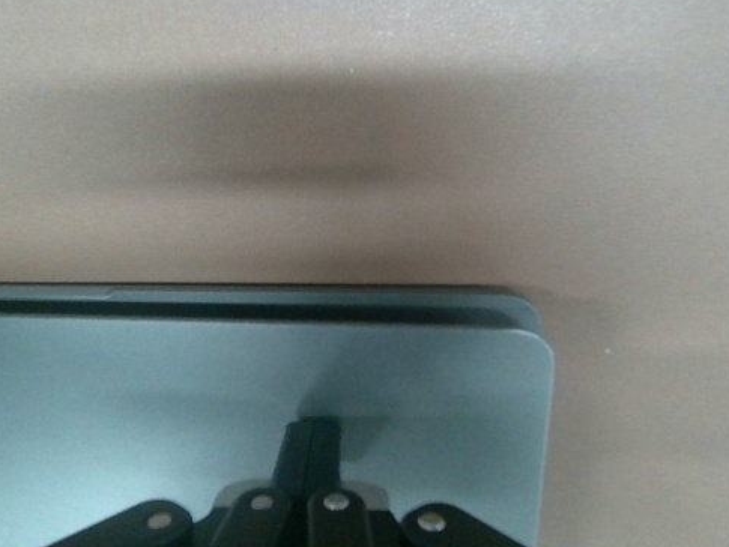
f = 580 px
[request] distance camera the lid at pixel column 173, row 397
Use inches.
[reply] 6.6 in
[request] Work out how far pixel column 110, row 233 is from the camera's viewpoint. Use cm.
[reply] 17.3 cm
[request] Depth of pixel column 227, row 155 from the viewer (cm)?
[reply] 16.2 cm
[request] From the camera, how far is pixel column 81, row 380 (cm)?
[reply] 16.8 cm
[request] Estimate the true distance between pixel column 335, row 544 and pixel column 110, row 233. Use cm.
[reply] 11.7 cm
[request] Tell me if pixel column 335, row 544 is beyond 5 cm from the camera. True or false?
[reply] True
